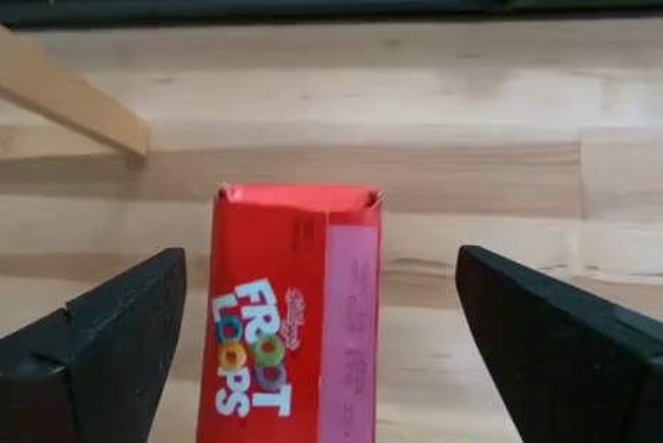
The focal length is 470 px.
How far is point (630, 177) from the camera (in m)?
0.21
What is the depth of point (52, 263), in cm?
25.0
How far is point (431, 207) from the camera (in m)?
0.22
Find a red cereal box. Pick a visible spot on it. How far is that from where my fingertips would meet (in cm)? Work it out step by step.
Where the fingertips would meet: at (327, 264), depth ≈ 10.9 cm
Red cereal box: at (288, 383), depth ≈ 9.9 cm
Ahead = object depth − fingertip depth = 9.9 − 10.9 = -1.0 cm
Right of the fingertips ≈ -0.9 cm
Down from the fingertips ≈ 2.4 cm
Total distance = √(ahead² + right² + down²) = √((-1.0)² + (-0.9)² + 2.4²) = 2.8 cm
